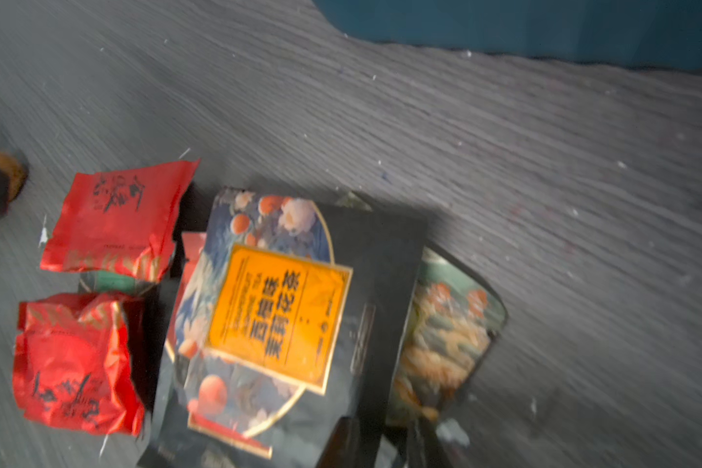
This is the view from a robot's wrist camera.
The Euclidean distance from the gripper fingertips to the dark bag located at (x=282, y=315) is 1.9in.
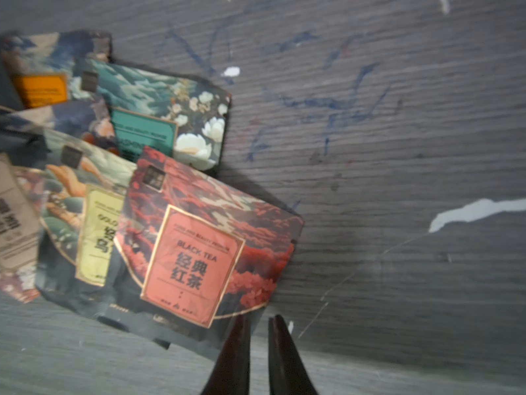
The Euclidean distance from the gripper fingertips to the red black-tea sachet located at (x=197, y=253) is 1.6in.
